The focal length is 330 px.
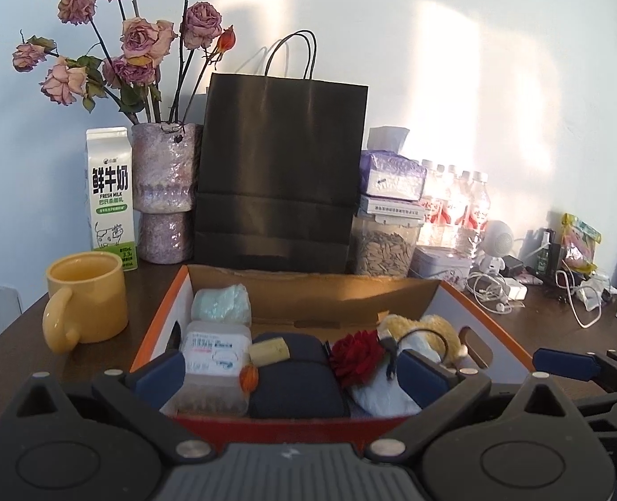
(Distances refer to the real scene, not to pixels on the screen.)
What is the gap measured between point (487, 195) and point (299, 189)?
0.409 metres

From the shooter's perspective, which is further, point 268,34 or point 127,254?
point 268,34

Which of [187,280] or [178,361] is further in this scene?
[187,280]

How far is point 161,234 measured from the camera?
0.518m

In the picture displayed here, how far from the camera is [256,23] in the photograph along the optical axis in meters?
0.517

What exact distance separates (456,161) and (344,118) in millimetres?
297

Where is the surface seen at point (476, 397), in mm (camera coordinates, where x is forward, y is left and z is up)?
(75, -46, -39)

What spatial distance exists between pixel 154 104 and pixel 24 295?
637mm

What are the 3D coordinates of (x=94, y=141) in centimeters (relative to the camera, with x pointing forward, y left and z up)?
(40.4, 31.7, 17.0)

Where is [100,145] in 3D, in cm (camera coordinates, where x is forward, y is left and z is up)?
(40.9, 30.7, 16.3)

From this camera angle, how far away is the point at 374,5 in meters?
0.522

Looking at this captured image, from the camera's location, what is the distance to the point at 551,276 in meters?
0.655

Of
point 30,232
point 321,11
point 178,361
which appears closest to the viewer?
point 178,361

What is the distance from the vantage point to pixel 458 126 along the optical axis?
0.613 meters

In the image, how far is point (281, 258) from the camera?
21.41 inches

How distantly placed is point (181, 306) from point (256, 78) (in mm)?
369

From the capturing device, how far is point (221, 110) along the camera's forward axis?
1.554 feet

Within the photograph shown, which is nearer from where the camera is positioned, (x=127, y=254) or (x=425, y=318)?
(x=425, y=318)

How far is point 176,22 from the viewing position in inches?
19.53

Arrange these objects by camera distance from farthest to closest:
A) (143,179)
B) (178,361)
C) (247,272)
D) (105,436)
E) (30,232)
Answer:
(30,232), (143,179), (247,272), (178,361), (105,436)

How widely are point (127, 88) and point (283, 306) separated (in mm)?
417

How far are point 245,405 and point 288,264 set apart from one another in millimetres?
339

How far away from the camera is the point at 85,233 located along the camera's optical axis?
0.602 m
